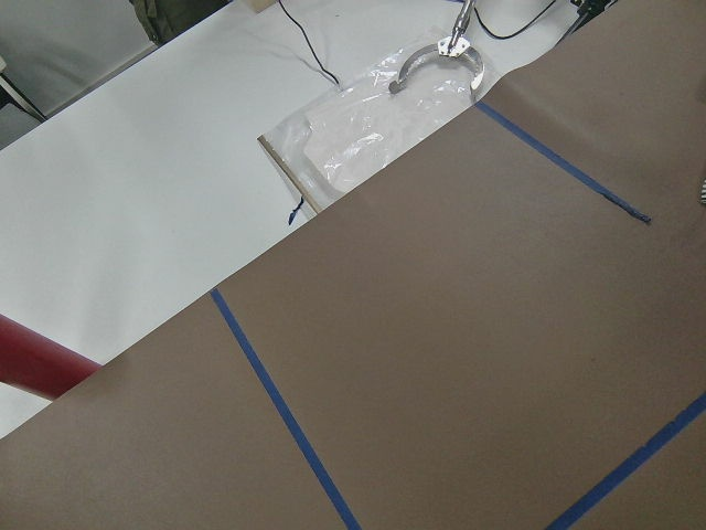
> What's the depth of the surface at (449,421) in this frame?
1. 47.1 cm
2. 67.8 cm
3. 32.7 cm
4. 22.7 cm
1.
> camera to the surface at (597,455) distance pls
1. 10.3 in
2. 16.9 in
2.
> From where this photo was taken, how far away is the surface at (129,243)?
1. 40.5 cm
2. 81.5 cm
2.
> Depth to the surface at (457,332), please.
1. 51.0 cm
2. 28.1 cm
1.
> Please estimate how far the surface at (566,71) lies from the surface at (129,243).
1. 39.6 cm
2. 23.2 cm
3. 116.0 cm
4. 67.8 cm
4.
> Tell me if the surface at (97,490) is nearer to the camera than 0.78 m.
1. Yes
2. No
1.
